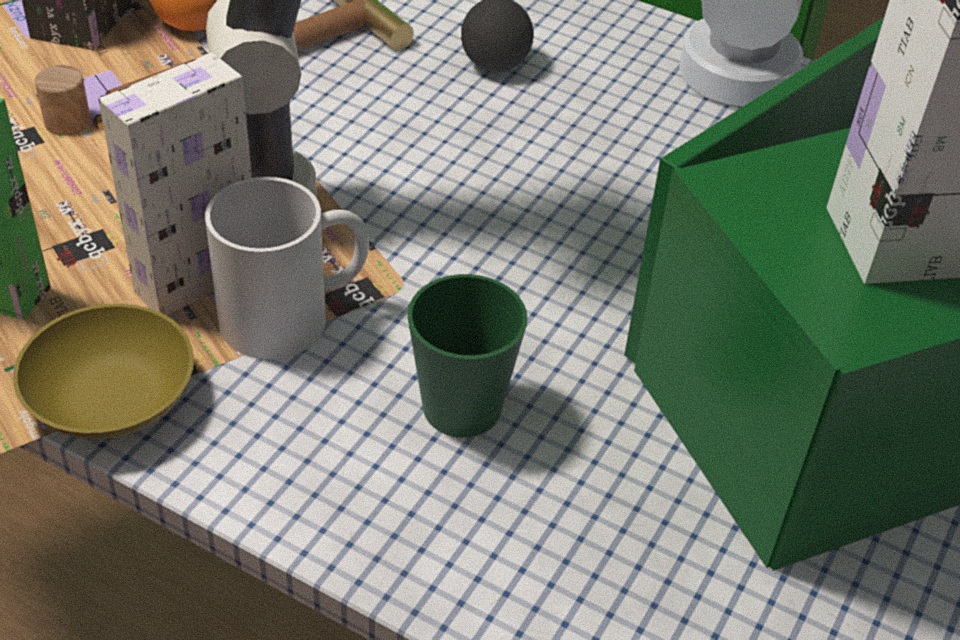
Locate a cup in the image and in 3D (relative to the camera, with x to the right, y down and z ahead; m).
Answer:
(467,330), at (-0.009, 0.007, 0.928)

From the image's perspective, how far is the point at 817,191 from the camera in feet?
2.731

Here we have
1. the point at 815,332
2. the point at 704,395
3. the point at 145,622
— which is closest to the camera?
the point at 815,332

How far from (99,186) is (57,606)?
84.4cm

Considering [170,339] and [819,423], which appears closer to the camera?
[819,423]

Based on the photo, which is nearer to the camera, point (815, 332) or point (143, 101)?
point (815, 332)

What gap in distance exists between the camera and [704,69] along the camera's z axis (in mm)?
1198

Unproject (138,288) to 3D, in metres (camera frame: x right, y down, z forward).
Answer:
(-0.253, -0.023, 0.991)

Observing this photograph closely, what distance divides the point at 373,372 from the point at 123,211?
0.209m

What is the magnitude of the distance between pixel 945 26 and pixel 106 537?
144.2cm

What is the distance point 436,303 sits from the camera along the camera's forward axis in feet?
2.968

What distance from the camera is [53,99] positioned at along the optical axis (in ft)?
3.623

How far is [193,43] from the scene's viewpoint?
1.238 m

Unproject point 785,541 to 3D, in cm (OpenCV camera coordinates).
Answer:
(19.0, 13.8, 83.3)

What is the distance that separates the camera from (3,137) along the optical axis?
890 millimetres

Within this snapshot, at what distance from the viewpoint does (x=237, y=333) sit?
0.951 meters

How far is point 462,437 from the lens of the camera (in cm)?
92.0

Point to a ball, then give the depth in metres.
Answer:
(497, 34), 1.181 metres

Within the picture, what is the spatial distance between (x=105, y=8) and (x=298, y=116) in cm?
22.1
